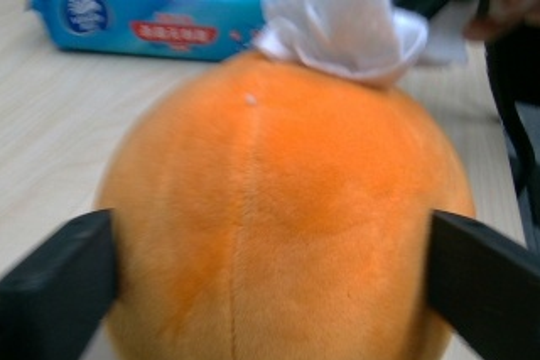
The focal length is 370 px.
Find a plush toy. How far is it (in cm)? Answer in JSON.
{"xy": [282, 173], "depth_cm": 7.7}
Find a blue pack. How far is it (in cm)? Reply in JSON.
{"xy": [205, 29], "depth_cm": 26.5}
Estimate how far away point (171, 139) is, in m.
0.09
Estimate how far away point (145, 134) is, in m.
0.09
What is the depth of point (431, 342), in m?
0.09
